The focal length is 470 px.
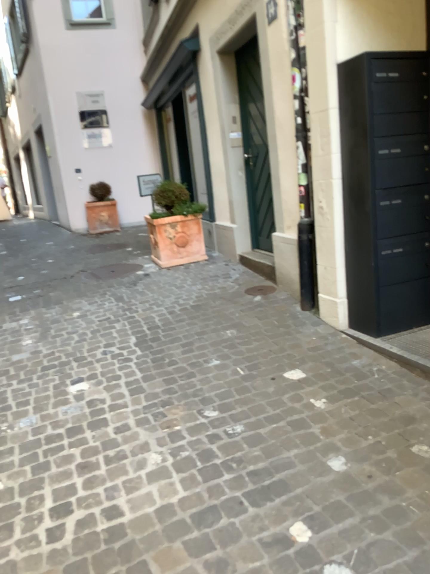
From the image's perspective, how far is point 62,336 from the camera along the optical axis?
3588mm

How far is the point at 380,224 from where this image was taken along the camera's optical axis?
113 inches

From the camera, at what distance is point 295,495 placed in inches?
71.4

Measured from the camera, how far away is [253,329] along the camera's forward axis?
3393 millimetres

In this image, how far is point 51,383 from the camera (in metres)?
2.86

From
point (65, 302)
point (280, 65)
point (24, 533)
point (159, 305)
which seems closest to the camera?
point (24, 533)

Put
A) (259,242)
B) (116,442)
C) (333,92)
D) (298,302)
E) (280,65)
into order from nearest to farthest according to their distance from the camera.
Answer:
(116,442) < (333,92) < (280,65) < (298,302) < (259,242)

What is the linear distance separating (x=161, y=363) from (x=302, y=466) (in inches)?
50.9

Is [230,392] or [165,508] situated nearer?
[165,508]

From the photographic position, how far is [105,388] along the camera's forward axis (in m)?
2.76

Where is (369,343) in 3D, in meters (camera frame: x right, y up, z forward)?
(0.98, -0.37, 2.98)

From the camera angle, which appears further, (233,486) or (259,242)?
(259,242)

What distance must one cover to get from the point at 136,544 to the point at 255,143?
3.98 m

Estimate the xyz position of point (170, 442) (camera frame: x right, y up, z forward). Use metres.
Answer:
(-0.22, -0.74, 2.22)

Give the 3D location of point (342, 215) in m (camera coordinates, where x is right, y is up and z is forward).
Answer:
(0.81, 0.45, 3.01)

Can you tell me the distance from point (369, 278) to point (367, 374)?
645 mm

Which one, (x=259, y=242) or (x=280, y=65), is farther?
(x=259, y=242)

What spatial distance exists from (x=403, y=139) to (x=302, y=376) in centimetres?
155

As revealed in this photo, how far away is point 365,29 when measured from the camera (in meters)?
2.88

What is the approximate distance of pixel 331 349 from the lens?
297cm

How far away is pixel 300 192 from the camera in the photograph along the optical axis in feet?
11.5

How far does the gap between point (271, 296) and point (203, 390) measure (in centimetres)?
151

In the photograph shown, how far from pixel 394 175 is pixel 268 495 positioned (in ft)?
6.56
